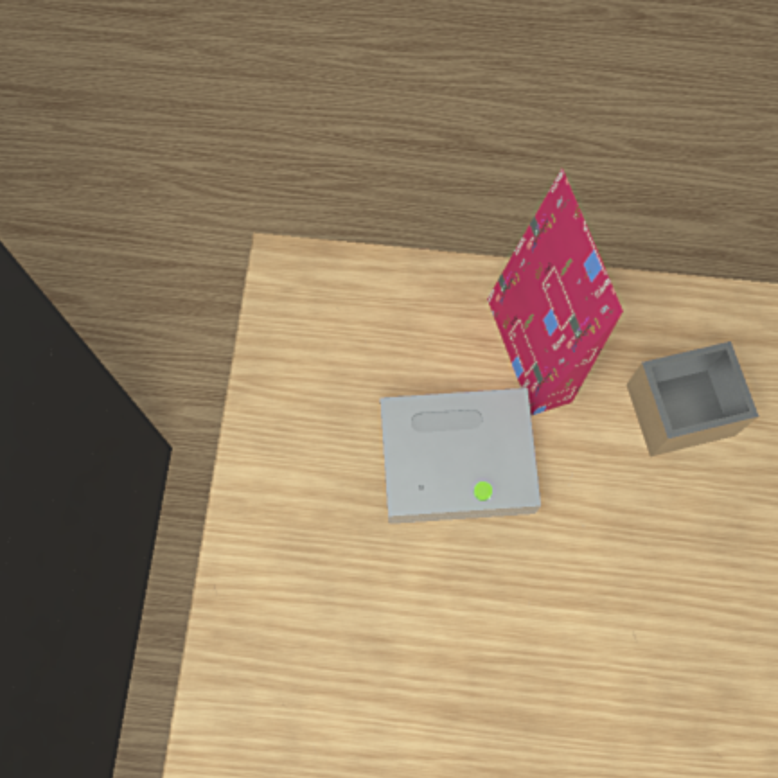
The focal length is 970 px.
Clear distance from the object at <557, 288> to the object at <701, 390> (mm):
53
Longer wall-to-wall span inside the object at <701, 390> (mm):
69
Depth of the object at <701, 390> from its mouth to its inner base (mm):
53
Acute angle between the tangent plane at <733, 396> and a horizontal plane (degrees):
89
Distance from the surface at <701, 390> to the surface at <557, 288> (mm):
202
